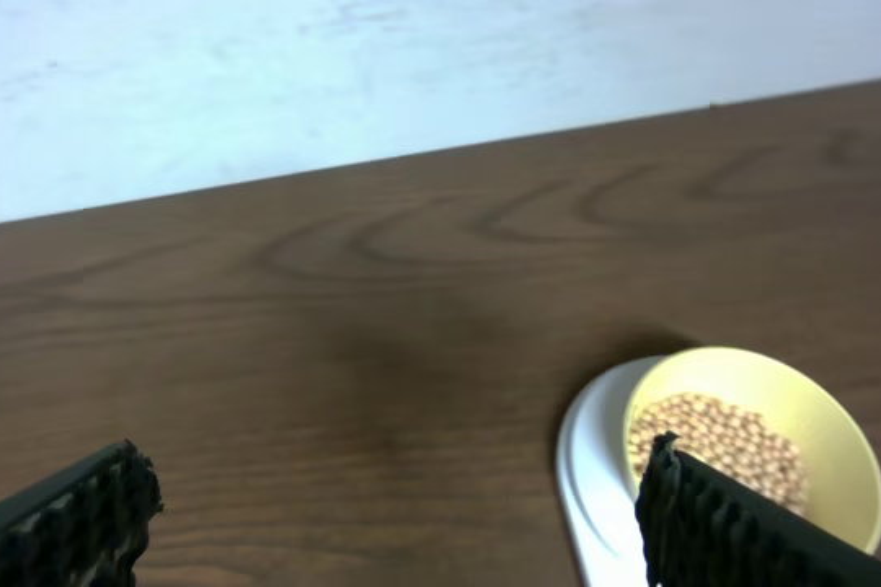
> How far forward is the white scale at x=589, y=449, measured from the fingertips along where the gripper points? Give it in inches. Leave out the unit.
6.7
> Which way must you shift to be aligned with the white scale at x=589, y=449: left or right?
right
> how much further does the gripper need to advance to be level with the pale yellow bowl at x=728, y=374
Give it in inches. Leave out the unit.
7.0
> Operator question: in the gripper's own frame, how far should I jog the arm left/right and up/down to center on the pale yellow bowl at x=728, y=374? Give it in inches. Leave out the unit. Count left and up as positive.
[-7.3, -3.9]
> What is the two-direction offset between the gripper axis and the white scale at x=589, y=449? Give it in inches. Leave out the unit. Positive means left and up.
[-4.4, -5.8]
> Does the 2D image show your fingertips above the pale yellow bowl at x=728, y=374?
no
